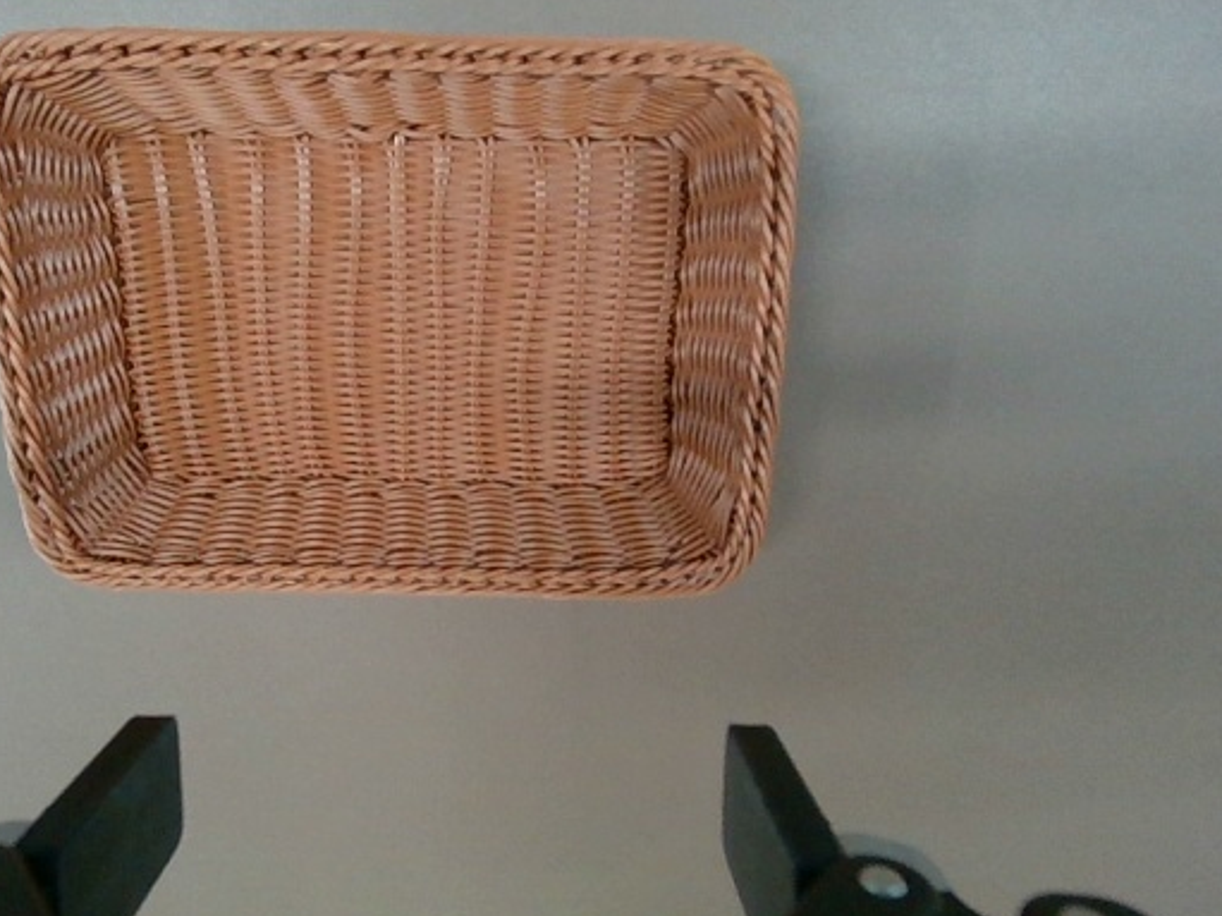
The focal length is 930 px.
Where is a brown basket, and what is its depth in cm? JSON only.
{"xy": [388, 53], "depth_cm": 37.0}
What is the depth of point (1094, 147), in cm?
44.5
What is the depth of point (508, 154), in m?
0.43
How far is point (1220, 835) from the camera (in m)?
0.56
